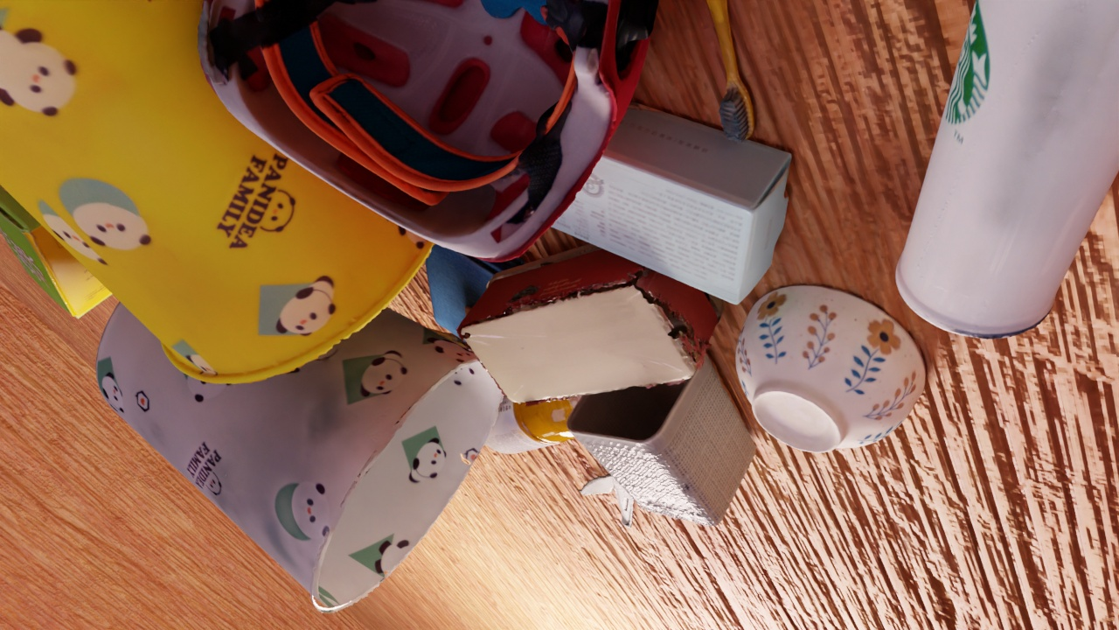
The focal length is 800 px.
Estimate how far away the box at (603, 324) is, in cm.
54.4
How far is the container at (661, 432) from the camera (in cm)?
60.8
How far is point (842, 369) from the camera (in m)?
0.458
